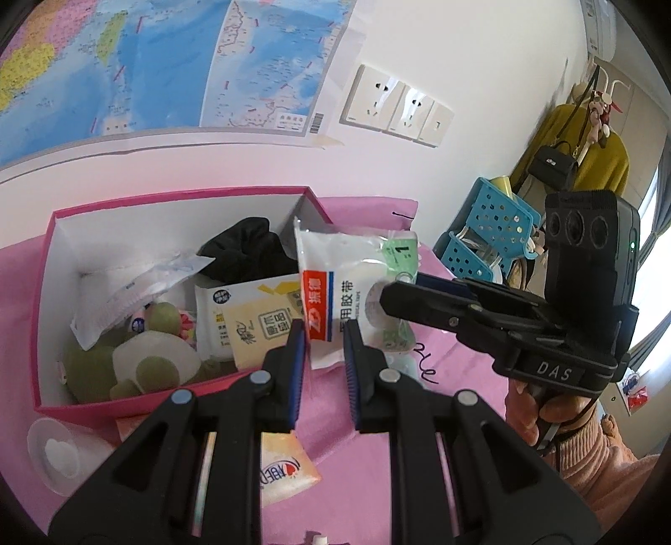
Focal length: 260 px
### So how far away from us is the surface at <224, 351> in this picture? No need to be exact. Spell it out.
nineteen centimetres

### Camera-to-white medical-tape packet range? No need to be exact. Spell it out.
twelve centimetres

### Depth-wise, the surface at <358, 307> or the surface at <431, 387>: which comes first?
the surface at <358, 307>

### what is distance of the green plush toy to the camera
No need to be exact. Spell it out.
eleven centimetres

